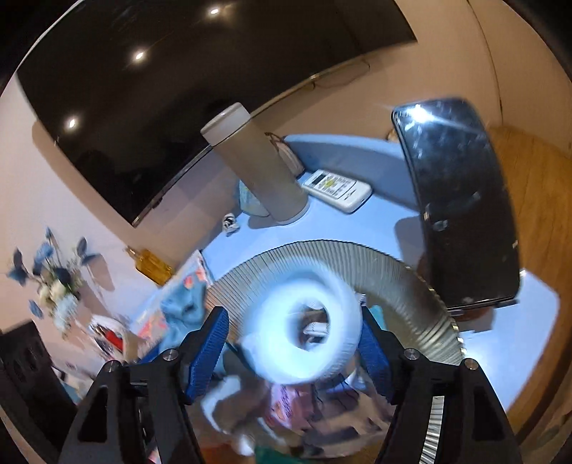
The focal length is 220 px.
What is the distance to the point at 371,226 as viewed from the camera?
0.883 feet

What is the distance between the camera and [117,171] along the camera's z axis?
0.27 metres

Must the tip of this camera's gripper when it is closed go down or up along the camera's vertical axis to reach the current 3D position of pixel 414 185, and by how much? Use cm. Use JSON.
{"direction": "up", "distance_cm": 8.6}

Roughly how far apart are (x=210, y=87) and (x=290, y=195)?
0.24 meters

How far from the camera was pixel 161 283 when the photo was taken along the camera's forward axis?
48.0cm

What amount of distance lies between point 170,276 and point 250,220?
246 mm

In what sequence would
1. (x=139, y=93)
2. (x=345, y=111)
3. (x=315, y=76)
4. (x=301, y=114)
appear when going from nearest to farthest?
1. (x=139, y=93)
2. (x=315, y=76)
3. (x=301, y=114)
4. (x=345, y=111)

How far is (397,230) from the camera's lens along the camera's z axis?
0.24 meters

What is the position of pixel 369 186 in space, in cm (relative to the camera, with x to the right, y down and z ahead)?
(11.6, -9.5, 29.1)

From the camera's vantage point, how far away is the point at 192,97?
276 mm

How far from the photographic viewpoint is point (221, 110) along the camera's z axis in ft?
1.02

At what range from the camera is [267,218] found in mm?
406

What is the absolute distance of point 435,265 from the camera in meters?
0.13

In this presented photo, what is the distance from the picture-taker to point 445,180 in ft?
0.40

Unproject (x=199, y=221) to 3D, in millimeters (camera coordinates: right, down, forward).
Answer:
(-211, -76, 490)

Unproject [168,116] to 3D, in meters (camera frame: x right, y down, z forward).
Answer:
(-0.198, -0.226, 0.274)

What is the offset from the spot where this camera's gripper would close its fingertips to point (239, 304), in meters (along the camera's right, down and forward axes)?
(-0.057, 0.022, 0.114)

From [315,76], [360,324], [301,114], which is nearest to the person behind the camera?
[360,324]

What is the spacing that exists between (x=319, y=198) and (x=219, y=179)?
24.9 cm

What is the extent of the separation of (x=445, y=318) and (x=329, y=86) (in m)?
0.59

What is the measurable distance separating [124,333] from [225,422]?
0.16 metres

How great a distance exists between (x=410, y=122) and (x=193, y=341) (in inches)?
8.12

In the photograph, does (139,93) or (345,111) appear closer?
(139,93)

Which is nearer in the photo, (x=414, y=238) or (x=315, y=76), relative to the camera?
(x=414, y=238)

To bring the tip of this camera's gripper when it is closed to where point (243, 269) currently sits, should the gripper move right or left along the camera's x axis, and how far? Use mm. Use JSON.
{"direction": "left", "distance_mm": 49}

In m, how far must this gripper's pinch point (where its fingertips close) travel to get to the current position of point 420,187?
0.13
